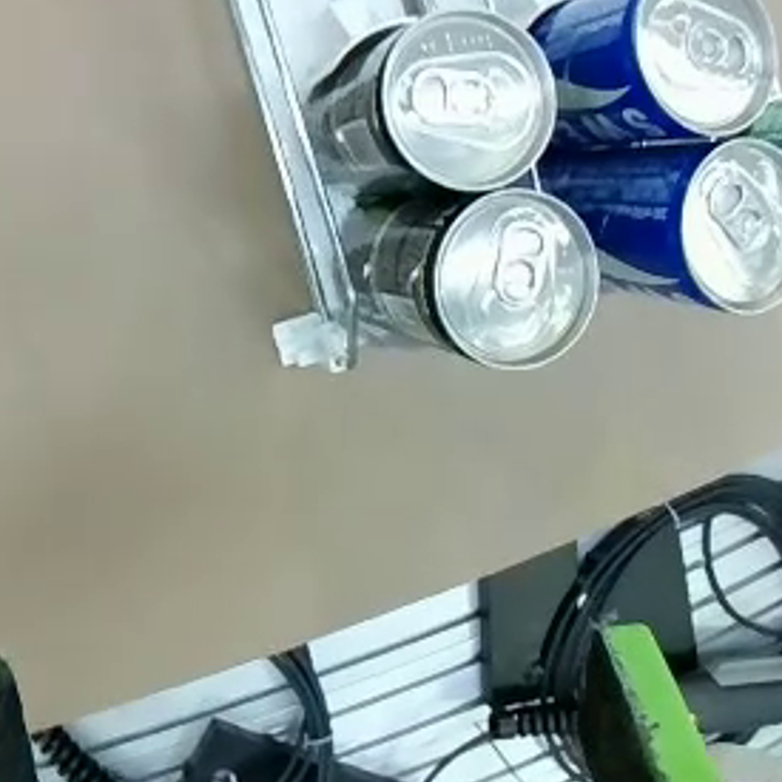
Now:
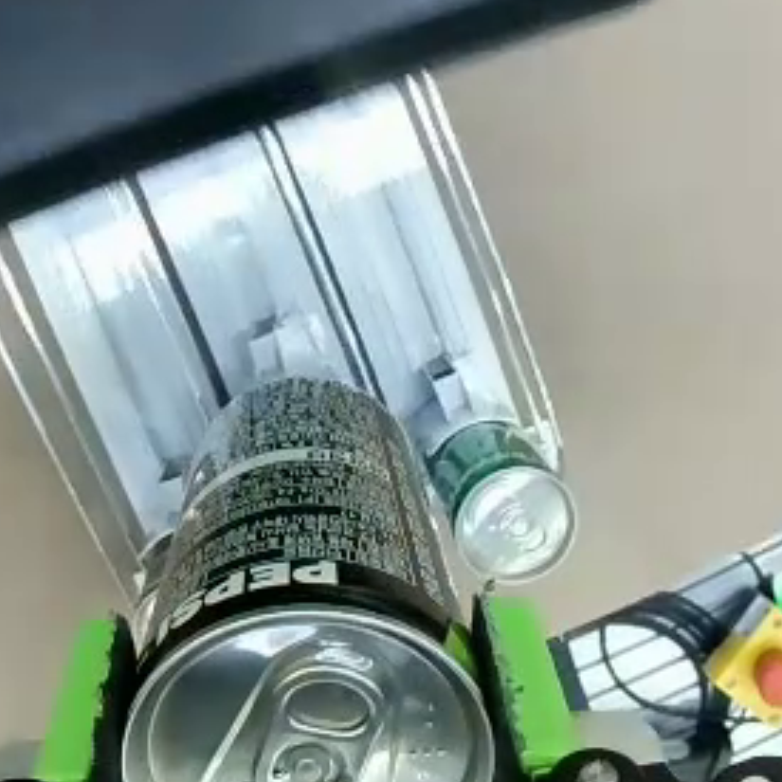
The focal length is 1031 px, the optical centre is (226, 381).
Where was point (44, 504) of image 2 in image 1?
[156, 206]
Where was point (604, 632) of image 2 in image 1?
[708, 527]
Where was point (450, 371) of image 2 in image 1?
hidden
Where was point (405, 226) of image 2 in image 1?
out of view
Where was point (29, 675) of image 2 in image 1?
[88, 485]
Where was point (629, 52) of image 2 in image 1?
out of view
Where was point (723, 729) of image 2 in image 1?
out of view
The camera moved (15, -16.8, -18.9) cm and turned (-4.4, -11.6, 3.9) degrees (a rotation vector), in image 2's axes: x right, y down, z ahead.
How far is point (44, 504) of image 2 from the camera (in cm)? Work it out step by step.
In image 1: (156, 206)
Lens distortion: small
With the camera's turn undone = (156, 206) rotated by (4.4, 11.6, -3.9) degrees = (351, 120)
Parallax in y = 120 - 504 = -384 px
Pixels from centre = 120 - 381 = -261 px
Depth = (focal length · move down - pixels from centre · move ahead) / parallax = (1031 · (-16.8) - (-261) · (-18.9)) / (-384) = (-17320.8 - 4932.9) / (-384) = -22253.7 / (-384) = 58.0 cm
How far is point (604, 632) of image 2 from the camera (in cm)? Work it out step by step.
In image 1: (708, 527)
Lens distortion: too large to triangulate
Estimated depth ≈ 74.0 cm
